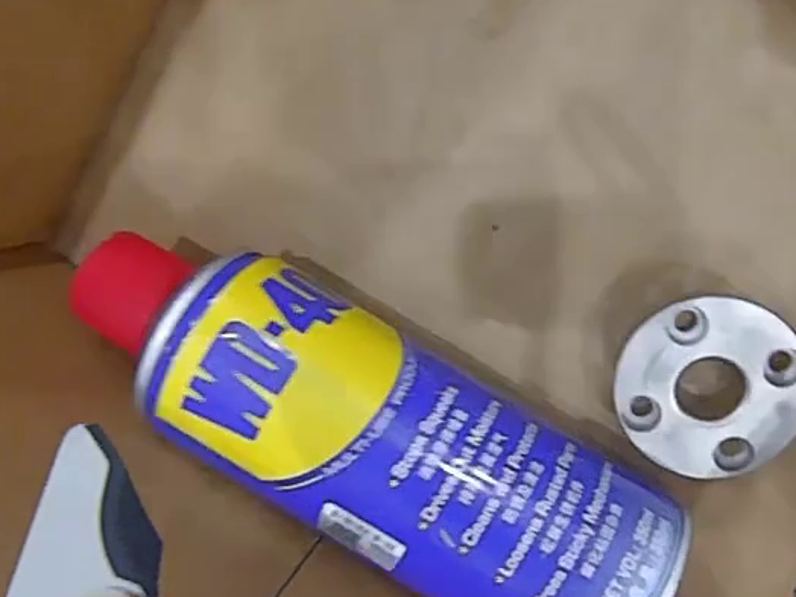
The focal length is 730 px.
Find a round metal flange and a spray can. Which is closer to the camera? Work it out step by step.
Round metal flange: at (716, 380), depth ≈ 21.8 cm
Spray can: at (263, 374), depth ≈ 19.4 cm
Comparison: 19.4 < 21.8
Answer: spray can
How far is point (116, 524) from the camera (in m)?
0.096
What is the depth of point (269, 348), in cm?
19.5
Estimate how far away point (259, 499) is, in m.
0.232
